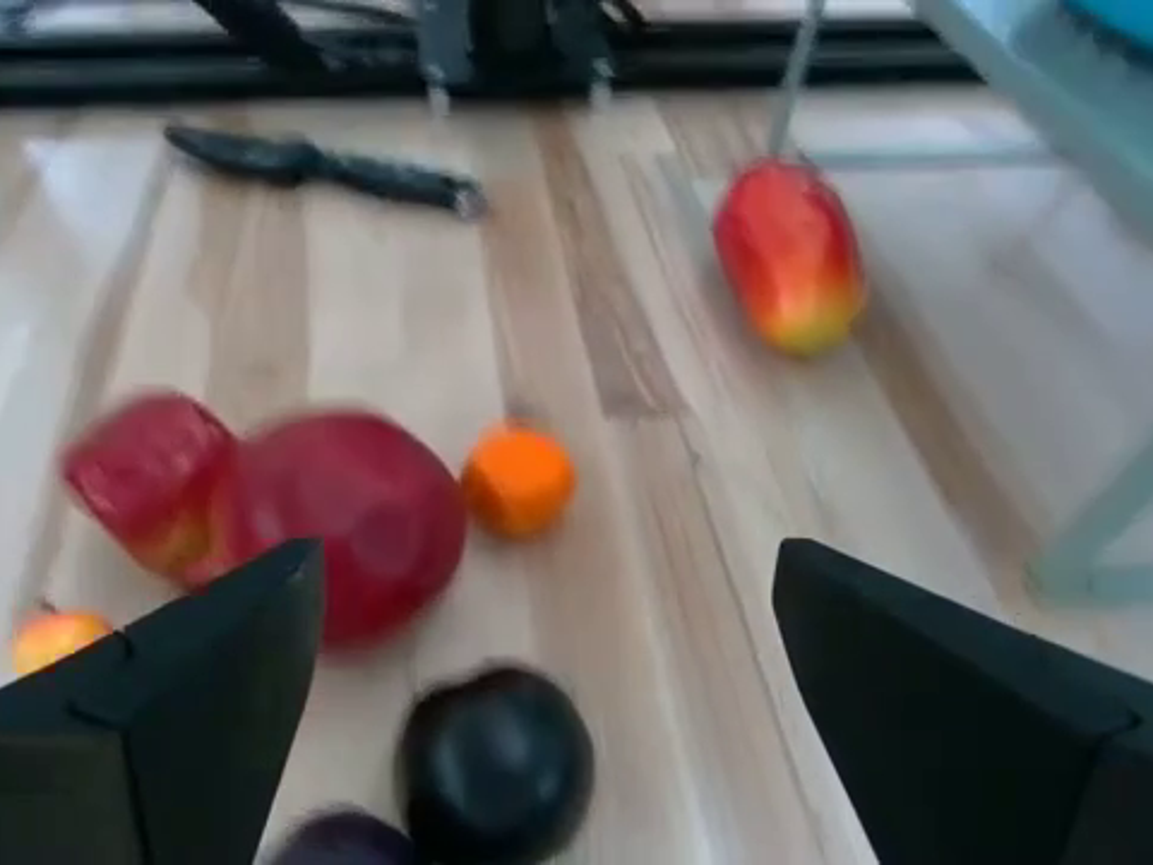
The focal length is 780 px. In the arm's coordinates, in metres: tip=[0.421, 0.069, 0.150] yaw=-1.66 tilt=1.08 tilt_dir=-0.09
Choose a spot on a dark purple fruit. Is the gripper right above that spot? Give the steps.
Dark purple fruit: at (496, 753)
Going straight down, the gripper lands at: (519, 826)
Error right in the picture: about -0.006 m
Error up in the picture: about 0.016 m
Picture right, in the arm's axes = (cos(yaw), sin(yaw)) = (cos(-1.66), sin(-1.66)) = (-0.089, -0.996)
Picture up, in the arm's axes = (-sin(yaw), cos(yaw)) = (0.996, -0.089)
Move = error right * picture right + error up * picture up = -0.006 * (-0.089, -0.996) + 0.016 * (0.996, -0.089) = (0.016, 0.005) m
Goal = tip + move = (0.421, 0.069) + (0.016, 0.005) = (0.437, 0.074) m
Length of the move = sqrt(0.016^2 + 0.005^2) = 0.017 m
Lined up (within 0.02 m)? 0.017 < 0.02, so yes
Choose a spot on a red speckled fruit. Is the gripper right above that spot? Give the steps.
Red speckled fruit: at (784, 239)
Going straight down, the gripper lands at: (519, 826)
Error right in the picture: about 0.125 m
Error up in the picture: about 0.242 m
Picture right, in the arm's axes = (cos(yaw), sin(yaw)) = (cos(-1.66), sin(-1.66)) = (-0.089, -0.996)
Picture up, in the arm's axes = (-sin(yaw), cos(yaw)) = (0.996, -0.089)
Move = error right * picture right + error up * picture up = 0.125 * (-0.089, -0.996) + 0.242 * (0.996, -0.089) = (0.230, -0.146) m
Goal = tip + move = (0.421, 0.069) + (0.230, -0.146) = (0.651, -0.077) m
Length of the move = sqrt(0.230^2 + (-0.146)^2) = 0.272 m
Lined up (within 0.02 m)? 0.272 >= 0.02, so no
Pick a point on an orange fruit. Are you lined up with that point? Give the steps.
Orange fruit: at (517, 472)
Going straight down, the gripper lands at: (519, 826)
Error right in the picture: about 0.003 m
Error up in the picture: about 0.123 m
Picture right, in the arm's axes = (cos(yaw), sin(yaw)) = (cos(-1.66), sin(-1.66)) = (-0.089, -0.996)
Picture up, in the arm's axes = (-sin(yaw), cos(yaw)) = (0.996, -0.089)
Move = error right * picture right + error up * picture up = 0.003 * (-0.089, -0.996) + 0.123 * (0.996, -0.089) = (0.122, -0.014) m
Goal = tip + move = (0.421, 0.069) + (0.122, -0.014) = (0.543, 0.055) m
Length of the move = sqrt(0.122^2 + (-0.014)^2) = 0.123 m
Lined up (within 0.02 m)? 0.123 >= 0.02, so no
